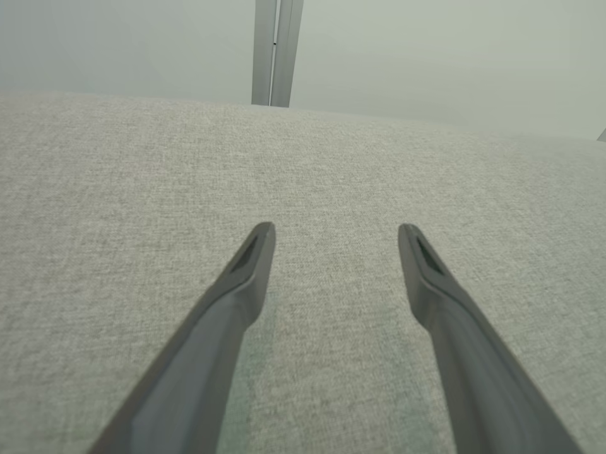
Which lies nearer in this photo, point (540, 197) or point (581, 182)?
point (540, 197)

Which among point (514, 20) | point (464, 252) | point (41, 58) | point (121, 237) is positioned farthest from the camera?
point (514, 20)

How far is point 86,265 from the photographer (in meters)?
0.123

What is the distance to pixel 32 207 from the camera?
14.1cm

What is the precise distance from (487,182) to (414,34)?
0.466m

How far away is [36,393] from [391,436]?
104 millimetres

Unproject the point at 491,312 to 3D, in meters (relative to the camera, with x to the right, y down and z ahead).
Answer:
(0.085, 0.039, 0.132)

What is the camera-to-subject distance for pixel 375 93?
61.2 cm

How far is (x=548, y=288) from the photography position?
0.149 meters

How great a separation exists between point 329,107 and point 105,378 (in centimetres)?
60.3

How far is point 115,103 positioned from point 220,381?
0.250 meters

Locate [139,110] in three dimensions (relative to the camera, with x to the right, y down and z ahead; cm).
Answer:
(-12.3, -8.9, 23.6)

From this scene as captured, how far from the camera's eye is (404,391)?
0.104m

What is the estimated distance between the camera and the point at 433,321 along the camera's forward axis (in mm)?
75

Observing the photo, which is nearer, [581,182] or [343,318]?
[343,318]

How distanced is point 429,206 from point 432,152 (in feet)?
0.295

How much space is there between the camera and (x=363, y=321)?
4.77 inches

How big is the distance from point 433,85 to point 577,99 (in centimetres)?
44.5

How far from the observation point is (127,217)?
0.144 metres

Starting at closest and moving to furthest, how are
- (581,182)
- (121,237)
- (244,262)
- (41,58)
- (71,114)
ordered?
(244,262)
(121,237)
(71,114)
(581,182)
(41,58)

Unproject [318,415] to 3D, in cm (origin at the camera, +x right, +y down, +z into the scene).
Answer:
(0.5, 5.8, 9.6)

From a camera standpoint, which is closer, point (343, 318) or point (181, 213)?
point (343, 318)

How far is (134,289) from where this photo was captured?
0.387ft
